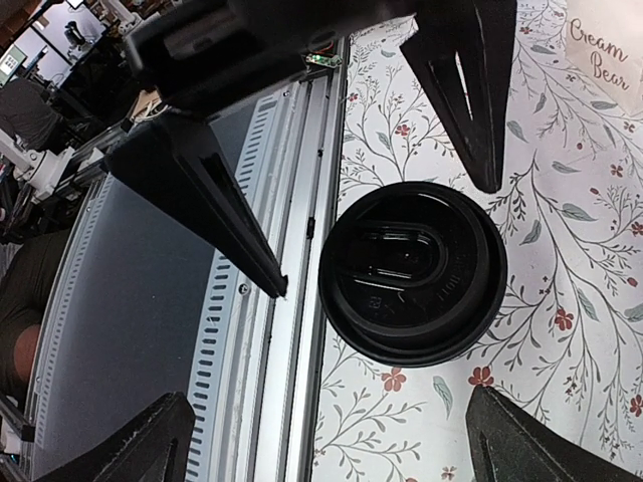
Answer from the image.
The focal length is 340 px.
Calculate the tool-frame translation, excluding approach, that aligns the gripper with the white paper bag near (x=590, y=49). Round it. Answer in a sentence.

To point right at the white paper bag, I need to shift 27 cm to the right and 16 cm up.

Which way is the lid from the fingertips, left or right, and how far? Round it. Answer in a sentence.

Seen from the wrist camera, the lid is offset from the fingertips by 4 cm to the right.

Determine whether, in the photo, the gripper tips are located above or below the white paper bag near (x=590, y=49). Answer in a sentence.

In the photo, the gripper tips are below the white paper bag near (x=590, y=49).

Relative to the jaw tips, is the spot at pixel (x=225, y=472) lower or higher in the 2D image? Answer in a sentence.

The spot at pixel (x=225, y=472) is lower in the 2D image.

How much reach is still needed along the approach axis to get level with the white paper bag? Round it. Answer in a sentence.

The white paper bag lies ahead of the gripper tips, along the gripper axis, by 23 cm.

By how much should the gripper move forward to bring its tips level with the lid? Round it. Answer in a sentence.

To be level with the lid, the gripper must still advance 6 cm.

